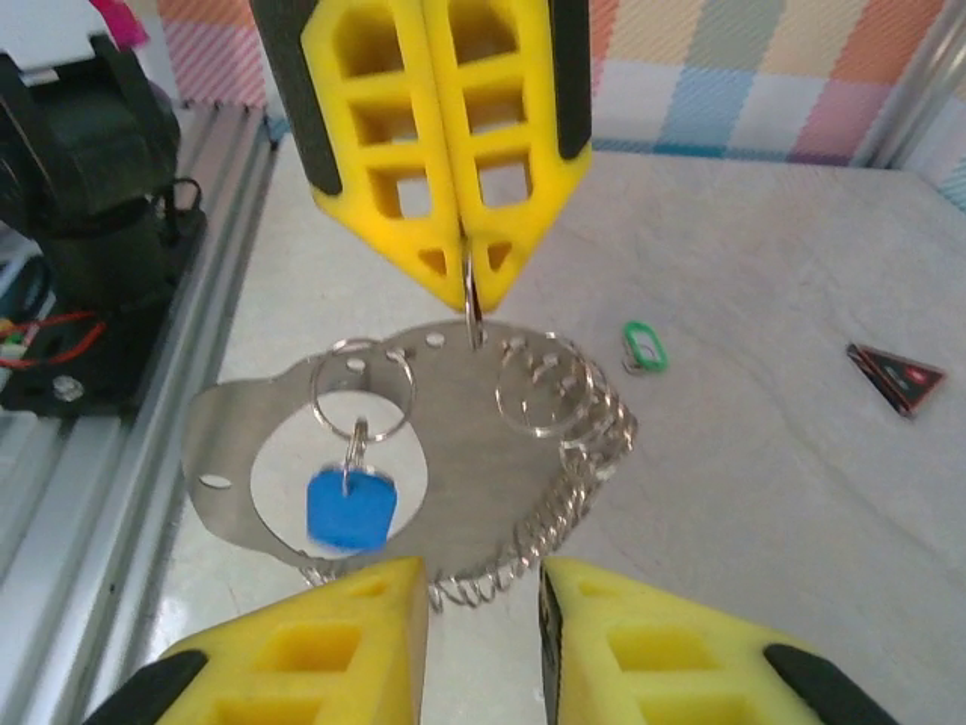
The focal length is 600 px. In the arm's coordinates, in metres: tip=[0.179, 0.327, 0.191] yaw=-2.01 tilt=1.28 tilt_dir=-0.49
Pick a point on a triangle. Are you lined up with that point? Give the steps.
Triangle: at (898, 375)
Going straight down, the gripper lands: below the image
Error right in the image ~ 0.315 m
Error up in the image ~ 0.249 m
Image right, in the arm's axes = (cos(yaw), sin(yaw)) = (cos(-2.01), sin(-2.01)) = (-0.425, -0.905)
Image up, in the arm's axes = (-sin(yaw), cos(yaw)) = (0.905, -0.425)
Move = error right * image right + error up * image up = 0.315 * (-0.425, -0.905) + 0.249 * (0.905, -0.425) = (0.091, -0.391) m
Goal = tip + move = (0.179, 0.327) + (0.091, -0.391) = (0.270, -0.064) m
Distance to move = sqrt(0.091**2 + (-0.391)**2) = 0.401 m
Lined up (within 0.02 m)? 0.401 >= 0.02, so no
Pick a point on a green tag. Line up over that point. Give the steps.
Green tag: at (646, 349)
Going straight down, the gripper lands: below the image
Error right in the image ~ 0.139 m
Error up in the image ~ 0.259 m
Image right, in the arm's axes = (cos(yaw), sin(yaw)) = (cos(-2.01), sin(-2.01)) = (-0.425, -0.905)
Image up, in the arm's axes = (-sin(yaw), cos(yaw)) = (0.905, -0.425)
Move = error right * image right + error up * image up = 0.139 * (-0.425, -0.905) + 0.259 * (0.905, -0.425) = (0.175, -0.236) m
Goal = tip + move = (0.179, 0.327) + (0.175, -0.236) = (0.354, 0.091) m
Distance to move = sqrt(0.175**2 + (-0.236)**2) = 0.294 m
Lined up before the move (within 0.02 m)? 0.294 >= 0.02, so no
